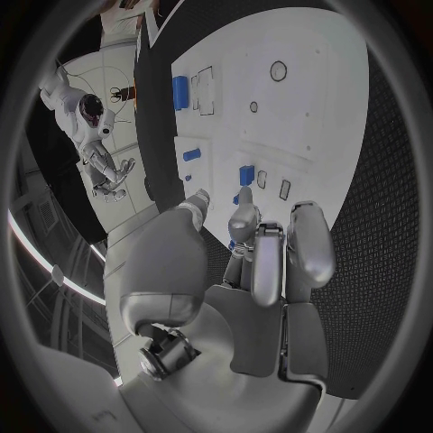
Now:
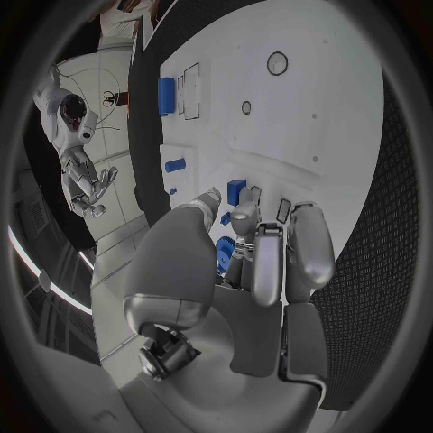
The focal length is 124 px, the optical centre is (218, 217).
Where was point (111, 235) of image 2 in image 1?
[121, 227]
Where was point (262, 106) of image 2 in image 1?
[267, 106]
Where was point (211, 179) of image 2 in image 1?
[224, 166]
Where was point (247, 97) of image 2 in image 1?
[254, 98]
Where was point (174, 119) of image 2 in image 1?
[188, 113]
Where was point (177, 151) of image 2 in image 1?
[192, 142]
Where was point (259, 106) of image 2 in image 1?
[264, 106]
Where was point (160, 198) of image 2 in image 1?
[173, 185]
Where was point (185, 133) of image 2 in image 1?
[199, 126]
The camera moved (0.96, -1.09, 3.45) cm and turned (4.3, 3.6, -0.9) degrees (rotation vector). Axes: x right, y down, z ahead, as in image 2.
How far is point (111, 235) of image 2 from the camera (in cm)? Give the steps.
In image 1: (121, 227)
Lens distortion: too large to triangulate
Depth: about 224.0 cm
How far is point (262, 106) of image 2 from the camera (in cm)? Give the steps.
In image 1: (267, 106)
Lens distortion: too large to triangulate
Depth: about 10.0 cm
